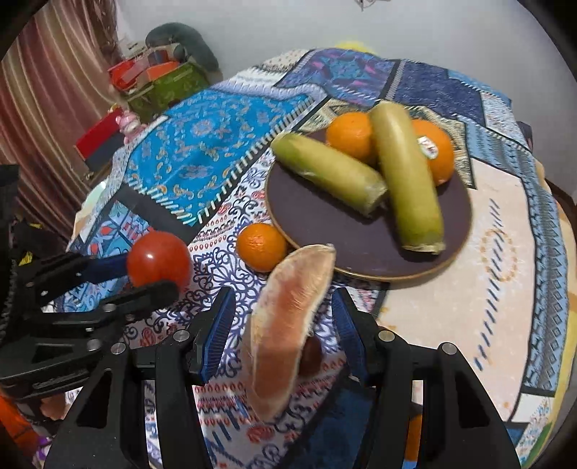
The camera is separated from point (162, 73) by 922 mm.
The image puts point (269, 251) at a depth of 150 mm.
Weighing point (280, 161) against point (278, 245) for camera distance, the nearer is point (278, 245).
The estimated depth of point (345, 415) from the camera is 98 mm.
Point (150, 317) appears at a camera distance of 149 mm.
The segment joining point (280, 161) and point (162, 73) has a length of 1375 mm.
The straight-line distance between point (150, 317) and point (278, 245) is 118 mm.
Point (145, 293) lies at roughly 108 mm from the camera.
